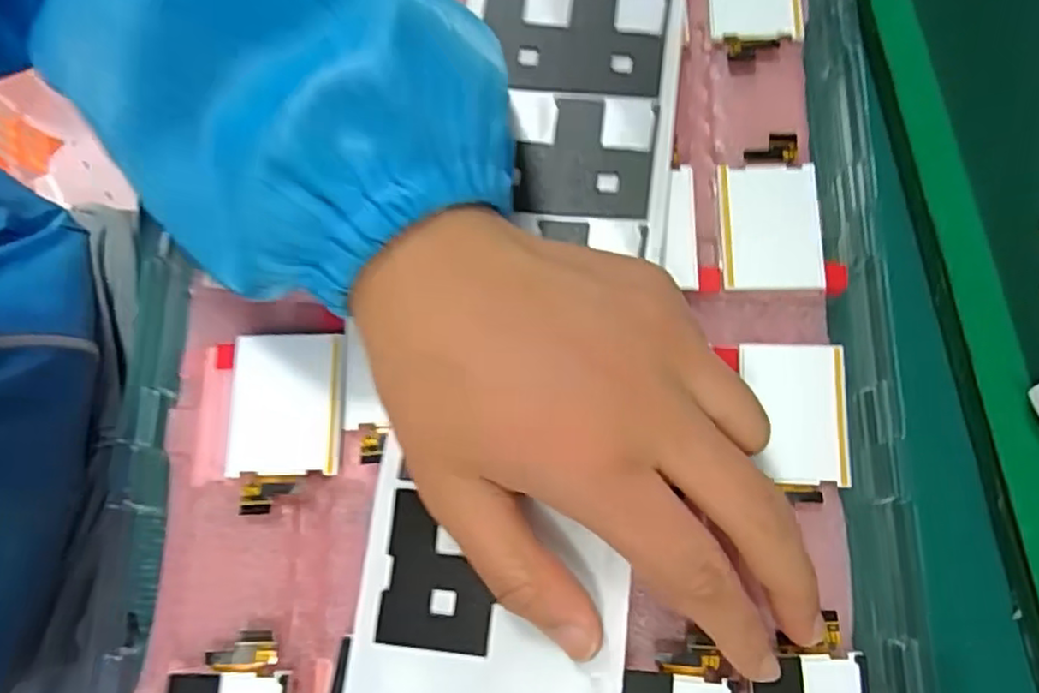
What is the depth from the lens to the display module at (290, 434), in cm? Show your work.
Edges: (271, 335), (266, 512)
Actual size across the line of sight ~ 5.8 cm
Size in pixels = sqrt((271 - 266)**2 + (512 - 335)**2) = 177 px
Focal length ~ 690 px
Distance = focal length * actual size / size in pixels = 690 * 5.8 / 177 = 22.6 cm
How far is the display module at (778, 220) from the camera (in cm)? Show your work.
Edges: (771, 165), (771, 291)
Actual size across the line of sight ~ 4.5 cm
Size in pixels = 291 - 165 = 126 px
Distance = focal length * actual size / size in pixels = 690 * 4.5 / 126 = 24.6 cm
